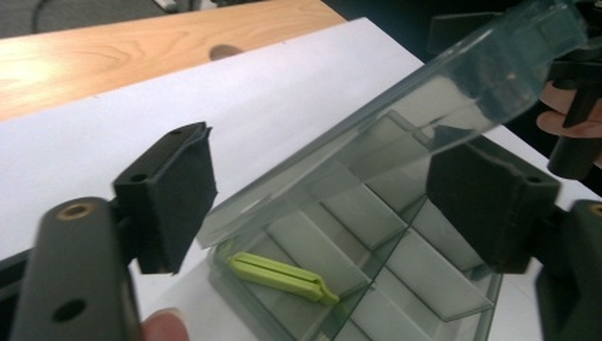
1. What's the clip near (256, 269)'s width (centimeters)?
1.4
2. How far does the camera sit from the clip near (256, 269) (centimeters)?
16.9
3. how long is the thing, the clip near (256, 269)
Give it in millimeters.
61
